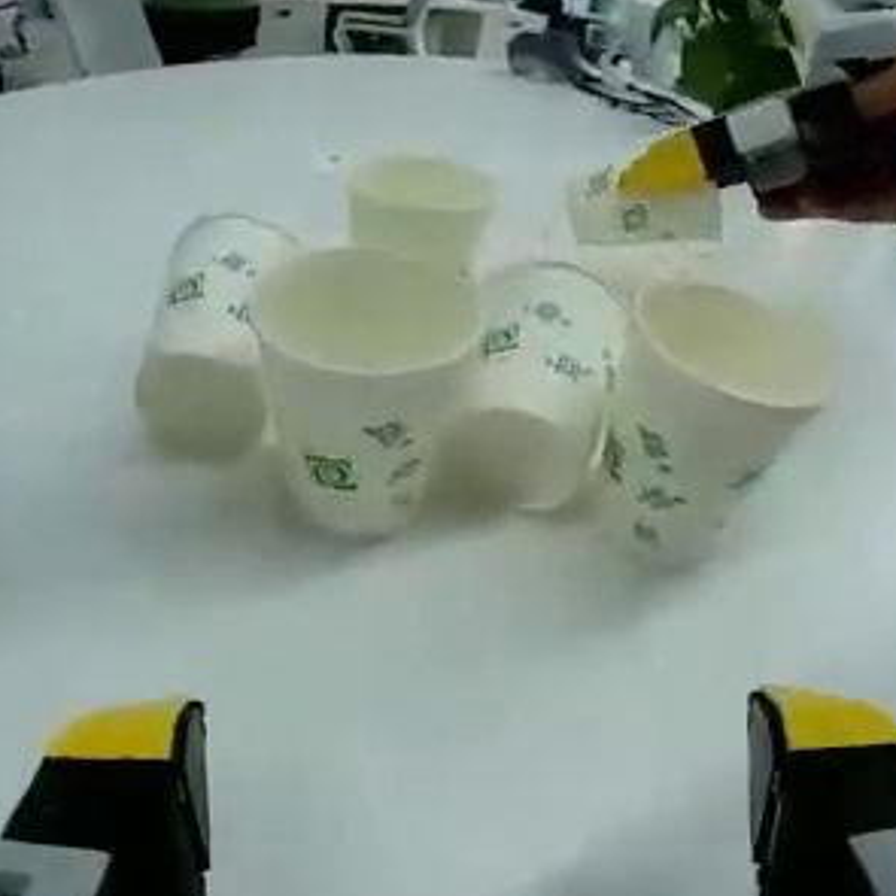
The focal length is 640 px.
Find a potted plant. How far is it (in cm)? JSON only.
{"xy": [730, 13], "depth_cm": 65.6}
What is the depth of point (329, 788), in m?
0.154
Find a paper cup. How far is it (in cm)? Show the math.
Position in the image: (372, 332)
Endpoints: (367, 250), (367, 536)
Span in pixels = 536 - 250 = 286 px
Physical span ≈ 10.0 cm
Distance = focal length · physical span / span in pixels = 640 · 10.0 / 286 = 22.4 cm
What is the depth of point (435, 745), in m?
0.169
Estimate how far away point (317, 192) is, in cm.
46.8
